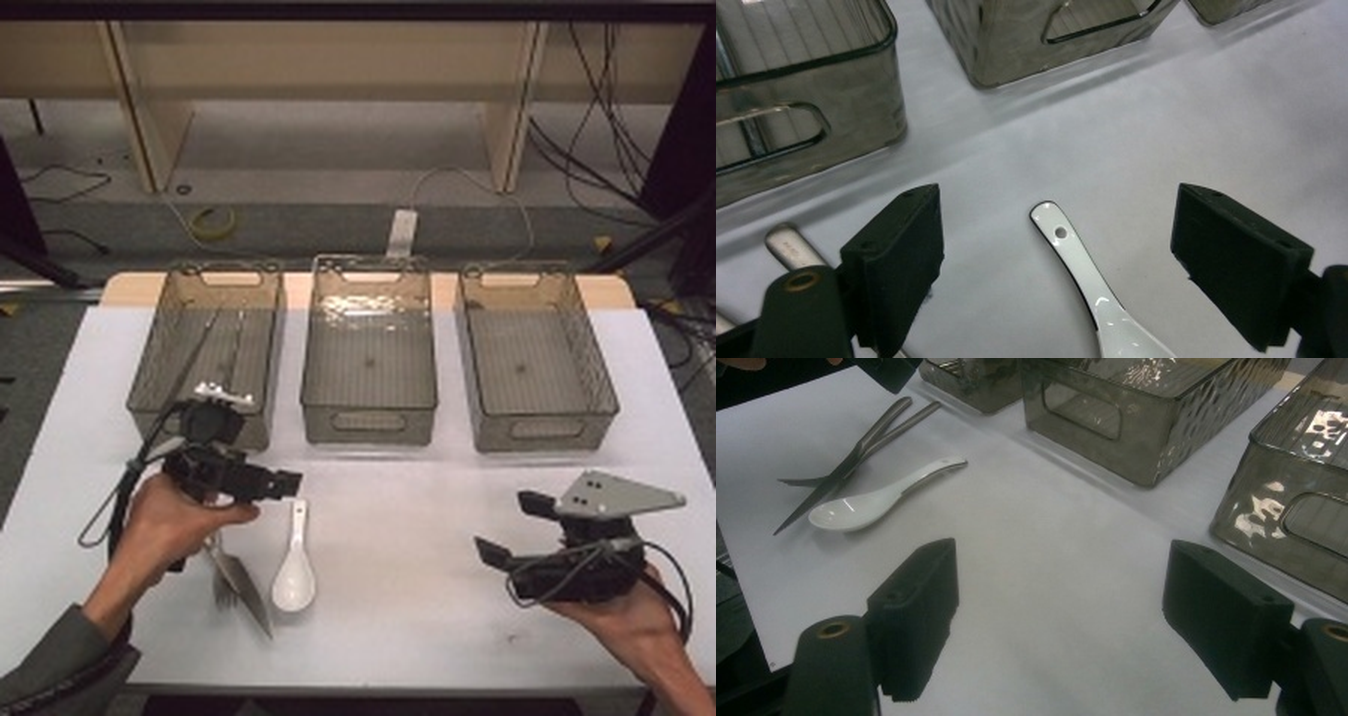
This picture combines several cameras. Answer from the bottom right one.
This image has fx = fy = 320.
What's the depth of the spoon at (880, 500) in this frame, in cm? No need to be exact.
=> 27 centimetres
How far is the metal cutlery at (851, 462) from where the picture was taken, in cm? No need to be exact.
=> 31 centimetres
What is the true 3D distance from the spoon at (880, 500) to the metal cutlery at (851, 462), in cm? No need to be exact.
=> 8 centimetres
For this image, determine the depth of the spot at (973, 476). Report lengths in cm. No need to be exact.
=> 29 centimetres
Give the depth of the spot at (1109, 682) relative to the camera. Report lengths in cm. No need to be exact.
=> 17 centimetres
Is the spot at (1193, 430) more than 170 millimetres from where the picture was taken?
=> yes
